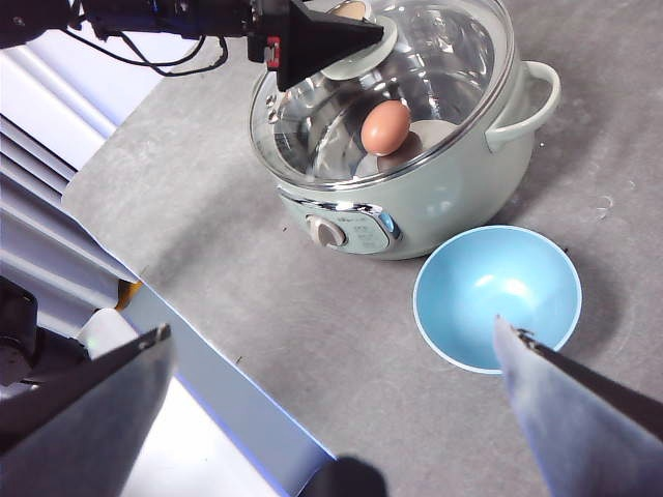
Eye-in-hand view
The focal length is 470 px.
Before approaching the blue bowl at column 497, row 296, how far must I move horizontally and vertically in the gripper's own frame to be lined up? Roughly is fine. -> right: 5 in / down: 4 in
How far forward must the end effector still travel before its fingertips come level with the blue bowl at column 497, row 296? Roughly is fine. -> 9 in
